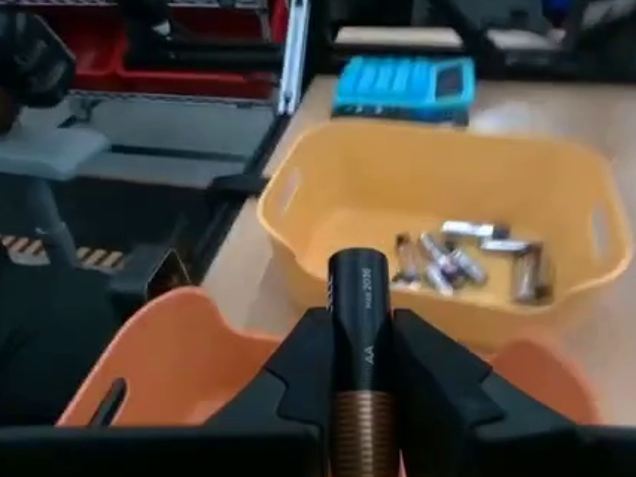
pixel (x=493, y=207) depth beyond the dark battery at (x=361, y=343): 26.4 cm
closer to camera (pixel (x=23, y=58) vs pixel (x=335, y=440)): Pixel (x=335, y=440)
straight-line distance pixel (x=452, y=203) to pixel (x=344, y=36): 33.8 cm
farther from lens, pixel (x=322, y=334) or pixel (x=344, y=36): Pixel (x=344, y=36)
